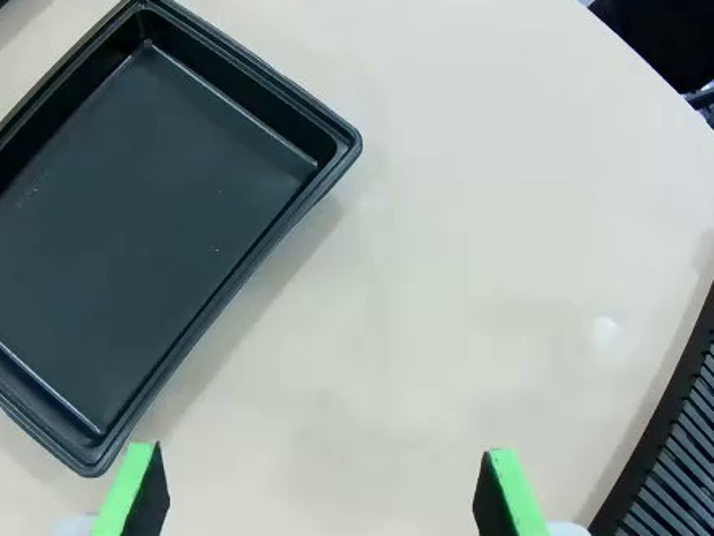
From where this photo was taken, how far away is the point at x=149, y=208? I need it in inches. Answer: That's 10.2 in.
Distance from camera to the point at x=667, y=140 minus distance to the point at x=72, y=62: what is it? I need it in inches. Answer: That's about 4.2 in.
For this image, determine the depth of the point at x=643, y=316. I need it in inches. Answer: It's roughly 12.3 in from the lens.
